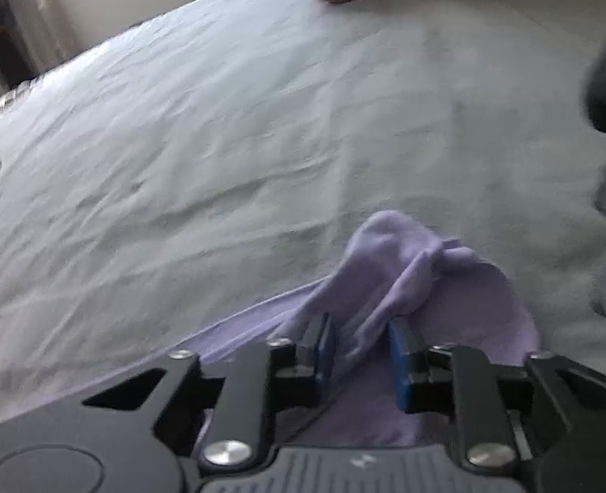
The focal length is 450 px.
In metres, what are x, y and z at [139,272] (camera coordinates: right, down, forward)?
(-0.101, 0.017, 0.263)

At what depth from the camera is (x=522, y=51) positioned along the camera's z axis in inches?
11.48

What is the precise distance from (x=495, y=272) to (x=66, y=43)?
2615 mm

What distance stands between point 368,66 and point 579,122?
194 mm

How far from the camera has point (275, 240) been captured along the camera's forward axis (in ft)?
0.779

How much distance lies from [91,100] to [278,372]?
2.317 ft

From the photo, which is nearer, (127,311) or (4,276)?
(127,311)

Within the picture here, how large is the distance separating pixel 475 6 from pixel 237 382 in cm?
45.1

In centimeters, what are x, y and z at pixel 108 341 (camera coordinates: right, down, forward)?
(-10.8, 5.3, 22.8)

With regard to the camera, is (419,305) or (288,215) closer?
(419,305)

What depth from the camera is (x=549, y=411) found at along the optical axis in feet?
0.206

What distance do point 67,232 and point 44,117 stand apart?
1.752 ft

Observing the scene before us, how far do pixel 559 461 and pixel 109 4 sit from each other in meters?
2.589

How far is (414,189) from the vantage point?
22.6 cm

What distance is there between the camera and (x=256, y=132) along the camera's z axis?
13.30 inches

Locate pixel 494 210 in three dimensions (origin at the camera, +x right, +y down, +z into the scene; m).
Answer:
(0.089, -0.016, 0.197)

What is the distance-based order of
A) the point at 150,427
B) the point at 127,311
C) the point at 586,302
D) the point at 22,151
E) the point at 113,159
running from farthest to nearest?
the point at 22,151 → the point at 113,159 → the point at 127,311 → the point at 586,302 → the point at 150,427

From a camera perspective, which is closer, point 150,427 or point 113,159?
point 150,427

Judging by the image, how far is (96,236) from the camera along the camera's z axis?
1.039ft

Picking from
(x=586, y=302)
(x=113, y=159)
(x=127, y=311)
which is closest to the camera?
(x=586, y=302)

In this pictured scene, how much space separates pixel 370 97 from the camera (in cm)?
31.5

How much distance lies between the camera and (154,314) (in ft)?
0.758

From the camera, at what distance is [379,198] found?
23.0 centimetres
